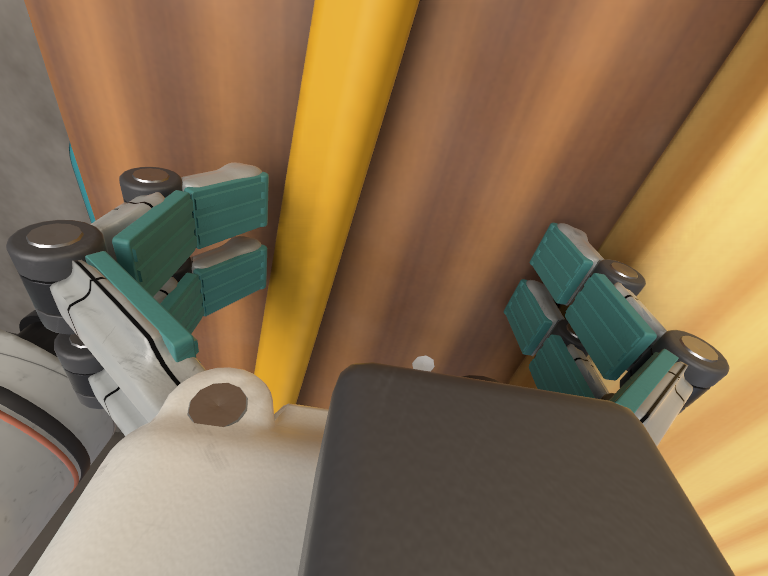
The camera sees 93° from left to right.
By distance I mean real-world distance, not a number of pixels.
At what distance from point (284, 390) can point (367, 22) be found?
16.2 cm

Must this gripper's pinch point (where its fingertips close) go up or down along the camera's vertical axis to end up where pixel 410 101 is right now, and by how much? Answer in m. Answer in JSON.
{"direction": "up", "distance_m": 0.044}

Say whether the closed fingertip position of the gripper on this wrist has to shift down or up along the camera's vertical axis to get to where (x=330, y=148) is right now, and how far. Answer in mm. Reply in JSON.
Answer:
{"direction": "up", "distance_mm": 24}

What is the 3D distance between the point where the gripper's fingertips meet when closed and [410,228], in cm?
1.0

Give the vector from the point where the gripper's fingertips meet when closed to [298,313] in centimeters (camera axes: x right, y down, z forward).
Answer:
(-4.0, 2.9, 0.4)

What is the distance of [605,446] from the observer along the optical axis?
32 mm

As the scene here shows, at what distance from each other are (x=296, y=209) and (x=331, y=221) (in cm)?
1.3

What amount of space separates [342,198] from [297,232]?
0.023 metres

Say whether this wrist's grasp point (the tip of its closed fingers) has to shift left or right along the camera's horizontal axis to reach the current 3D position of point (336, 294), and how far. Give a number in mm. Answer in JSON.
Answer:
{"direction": "left", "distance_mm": 26}

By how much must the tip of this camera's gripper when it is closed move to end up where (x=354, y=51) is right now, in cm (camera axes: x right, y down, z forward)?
(-1.1, -4.3, -5.4)

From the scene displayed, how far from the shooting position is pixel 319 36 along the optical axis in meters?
0.097

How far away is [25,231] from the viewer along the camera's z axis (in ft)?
0.234

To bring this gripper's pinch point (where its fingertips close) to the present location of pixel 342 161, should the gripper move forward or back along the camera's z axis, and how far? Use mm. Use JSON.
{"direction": "back", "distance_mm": 37}

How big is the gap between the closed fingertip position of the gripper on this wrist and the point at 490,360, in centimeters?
8.9

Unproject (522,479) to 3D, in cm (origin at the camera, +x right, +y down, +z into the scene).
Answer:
(1.1, 1.5, 2.8)

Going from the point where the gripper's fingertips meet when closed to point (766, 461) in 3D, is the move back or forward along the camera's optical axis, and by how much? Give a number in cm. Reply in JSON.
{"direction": "forward", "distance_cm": 2.4}

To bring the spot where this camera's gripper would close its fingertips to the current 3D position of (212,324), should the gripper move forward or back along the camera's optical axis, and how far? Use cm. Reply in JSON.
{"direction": "forward", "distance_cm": 4.8}

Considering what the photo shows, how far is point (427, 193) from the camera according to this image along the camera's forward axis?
0.140 m

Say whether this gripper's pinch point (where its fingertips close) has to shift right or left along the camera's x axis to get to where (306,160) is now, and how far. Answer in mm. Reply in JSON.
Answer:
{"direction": "left", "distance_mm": 28}

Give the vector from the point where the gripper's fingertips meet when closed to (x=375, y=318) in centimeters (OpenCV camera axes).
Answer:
(-0.8, 3.3, 3.3)
